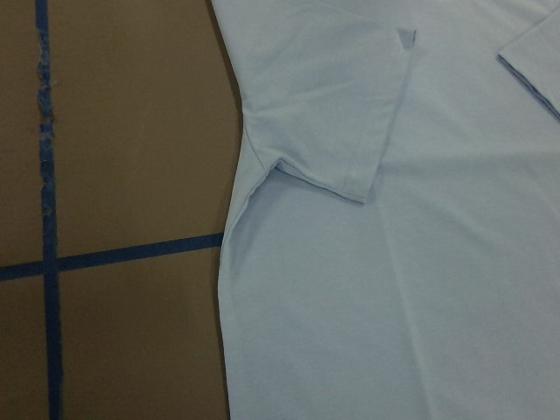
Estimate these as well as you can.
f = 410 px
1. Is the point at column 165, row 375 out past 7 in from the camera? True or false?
True
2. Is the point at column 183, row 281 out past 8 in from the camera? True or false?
True
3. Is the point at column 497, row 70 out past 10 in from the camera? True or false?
True
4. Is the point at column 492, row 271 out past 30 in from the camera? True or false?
False
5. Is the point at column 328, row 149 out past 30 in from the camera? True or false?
False
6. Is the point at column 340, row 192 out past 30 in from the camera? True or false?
False
